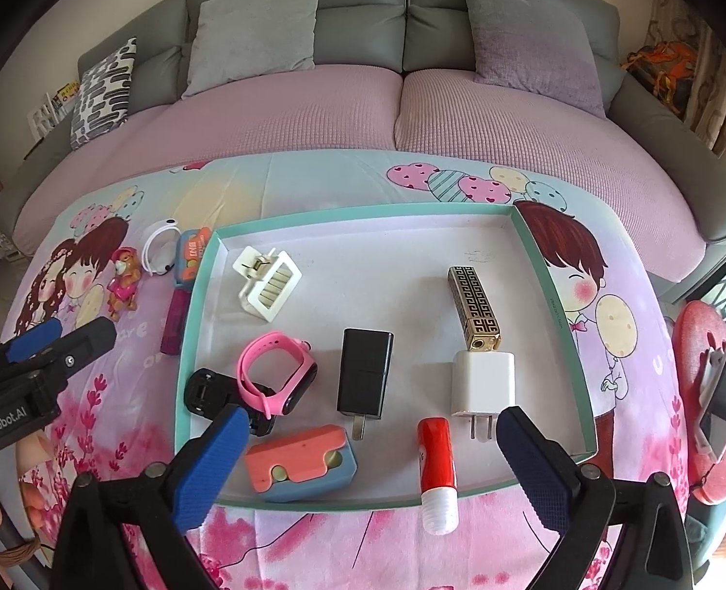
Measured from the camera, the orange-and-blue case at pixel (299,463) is 160 mm away.
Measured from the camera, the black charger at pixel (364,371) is 169 mm away.
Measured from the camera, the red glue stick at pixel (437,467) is 139 mm away.
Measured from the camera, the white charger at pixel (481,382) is 172 mm away.
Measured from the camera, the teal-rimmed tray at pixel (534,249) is 230 mm away.
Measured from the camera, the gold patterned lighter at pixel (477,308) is 192 mm away.
